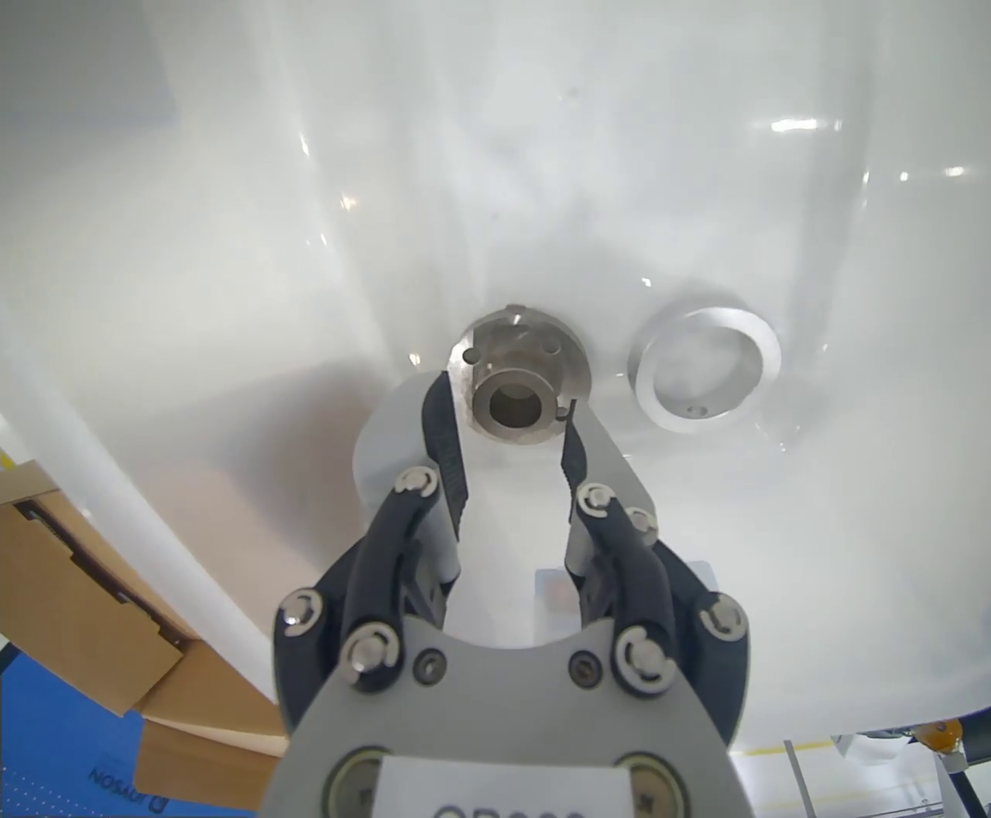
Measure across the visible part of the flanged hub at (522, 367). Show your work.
Actual span ≈ 5.1 cm
Endpoints: (477, 432), (557, 319)
Apparent span = sqrt((557 - 477)^2 + (432 - 319)^2) = 138 px
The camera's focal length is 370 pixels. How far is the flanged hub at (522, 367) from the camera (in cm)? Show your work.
Distance = focal length * actual span / apparent span = 370 * 5.1 / 138 = 13.7 cm
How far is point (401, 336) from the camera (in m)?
0.14
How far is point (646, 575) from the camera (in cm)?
7.4
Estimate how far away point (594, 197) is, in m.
0.12
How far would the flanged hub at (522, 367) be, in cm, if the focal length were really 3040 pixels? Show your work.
Distance = focal length * actual span / apparent span = 3040 * 5.1 / 138 = 112.3 cm
